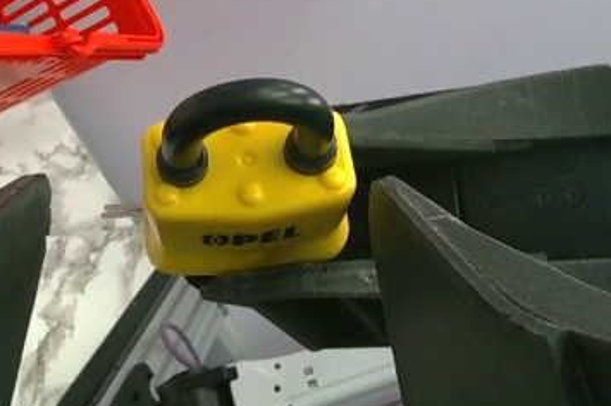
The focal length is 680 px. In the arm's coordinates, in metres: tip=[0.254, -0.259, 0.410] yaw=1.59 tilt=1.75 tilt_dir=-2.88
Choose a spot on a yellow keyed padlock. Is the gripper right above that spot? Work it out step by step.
Yellow keyed padlock: pixel (248, 166)
Spot straight below the gripper: (206, 191)
Error right in the picture: about -0.004 m
Error up in the picture: about -0.007 m, after correcting for the viewing angle (in raw pixels, the point is above the landing spot)
Picture right, in the arm's axes = (cos(yaw), sin(yaw)) = (cos(1.59), sin(1.59)) = (-0.019, 1.000)
Picture up, in the arm's axes = (-sin(yaw), cos(yaw)) = (-1.000, -0.019)
Move = error right * picture right + error up * picture up = -0.004 * (-0.019, 1.000) + (-0.007) * (-1.000, -0.019) = (0.007, -0.004) m
New position = tip + move = (0.254, -0.259) + (0.007, -0.004) = (0.261, -0.263) m
Distance to move = sqrt(0.007^2 + (-0.004)^2) = 0.008 m
Lined up (within 0.02 m)? 0.008 < 0.02, so yes
